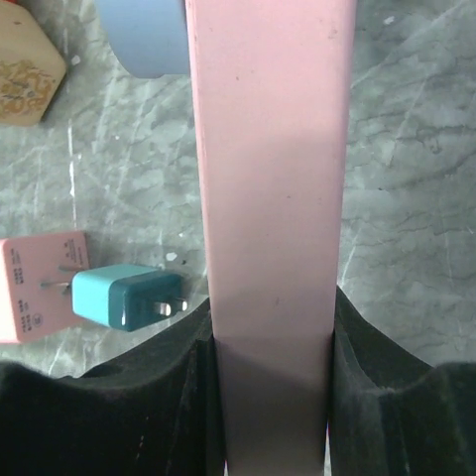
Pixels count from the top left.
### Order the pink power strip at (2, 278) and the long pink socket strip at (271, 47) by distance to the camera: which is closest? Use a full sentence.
In the depth comparison of the pink power strip at (2, 278) and the long pink socket strip at (271, 47), the closer one is the long pink socket strip.

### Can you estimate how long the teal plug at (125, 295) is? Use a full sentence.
The object referred to as the teal plug at (125, 295) is roughly 5.9 cm long.

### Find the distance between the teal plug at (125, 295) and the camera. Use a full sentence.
The camera is separated from the teal plug at (125, 295) by 22.3 cm.

